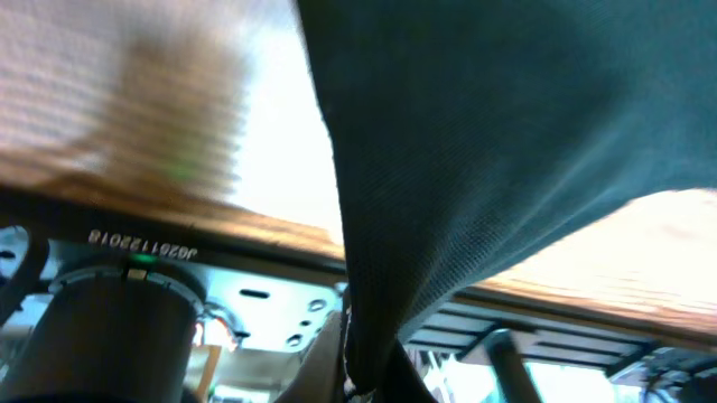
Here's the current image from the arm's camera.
Prompt: How far would I have to move to get from the surface at [233, 25] to the surface at [27, 223] in a straight line (m)?
Response: Somewhere around 0.121 m.

Prompt: Which is nearest the camera out of the surface at [183, 75] and the surface at [522, 293]?
Response: The surface at [183, 75] is nearer the lens.

Prompt: If I'm looking through this camera, how far away is the surface at [398, 365] (m)?
Response: I'd say 0.066 m.

Prompt: How far away does the surface at [242, 108] sit from the point where this was shot (m)?
Response: 0.154 m, roughly.

Prompt: Quick one: depth of the surface at [233, 25] (m)?
Response: That's 0.133 m.

